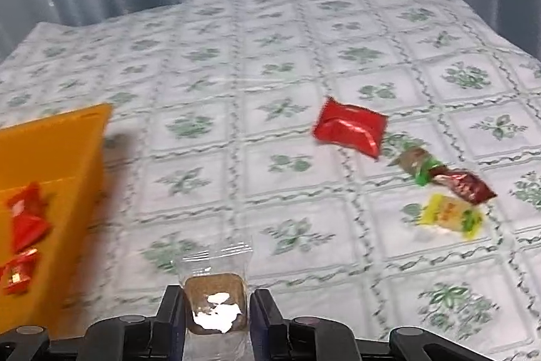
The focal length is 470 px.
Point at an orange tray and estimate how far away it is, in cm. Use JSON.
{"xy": [56, 151], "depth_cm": 47.9}
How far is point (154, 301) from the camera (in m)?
0.342
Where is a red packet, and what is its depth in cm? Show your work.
Location: (349, 125)
Edge pixels: (318, 116), (382, 137)
Size in pixels = sqrt((382 - 318)**2 + (137 - 116)**2) = 67 px
True size ~ 6.1 cm
Depth = focal length * true size / size in pixels = 470 * 6.1 / 67 = 42.8 cm
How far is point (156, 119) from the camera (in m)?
0.531
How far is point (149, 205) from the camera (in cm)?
42.9
